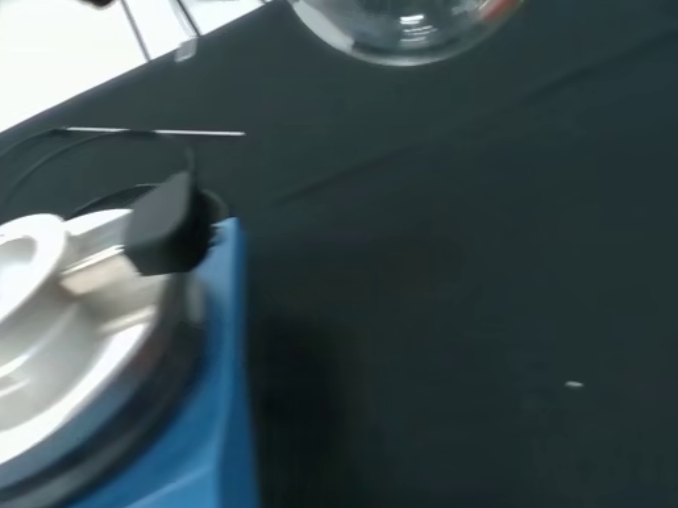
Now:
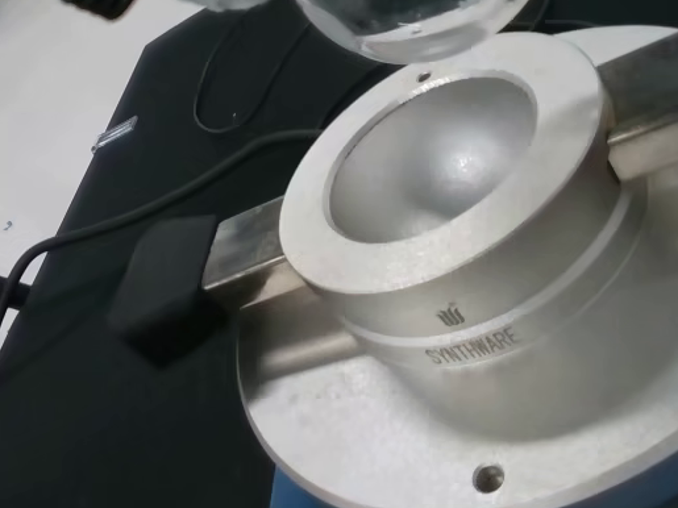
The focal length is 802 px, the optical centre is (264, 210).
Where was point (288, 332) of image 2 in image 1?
out of view
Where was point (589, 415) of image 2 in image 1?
[33, 414]
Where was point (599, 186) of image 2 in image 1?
[56, 296]
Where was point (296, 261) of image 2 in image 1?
out of view
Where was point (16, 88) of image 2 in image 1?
out of view
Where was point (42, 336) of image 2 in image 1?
out of view
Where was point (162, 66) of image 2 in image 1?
out of view
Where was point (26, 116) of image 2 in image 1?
out of view
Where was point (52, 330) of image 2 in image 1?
out of view
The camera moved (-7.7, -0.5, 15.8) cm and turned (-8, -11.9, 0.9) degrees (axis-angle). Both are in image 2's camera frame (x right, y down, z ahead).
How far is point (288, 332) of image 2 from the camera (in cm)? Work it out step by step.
In image 1: out of view, so can't triangulate
Depth ≈ 20.7 cm
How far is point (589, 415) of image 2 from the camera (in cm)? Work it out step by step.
In image 1: (33, 414)
Lens distortion: small
Without the rotation = (33, 414) rotated by (8, 11.9, -0.9) degrees = (211, 295)
Shift in x = 211 − 589 = -378 px
Pixels from centre = 211 − 264 = -53 px
Depth = (focal length × move right − pixels from centre × move ahead) / shift = (802 × (-7.7) − (-53) × 15.8) / (-378) = (-6175.4 − (-837.4)) / (-378) = -5338 / (-378) = 14.1 cm
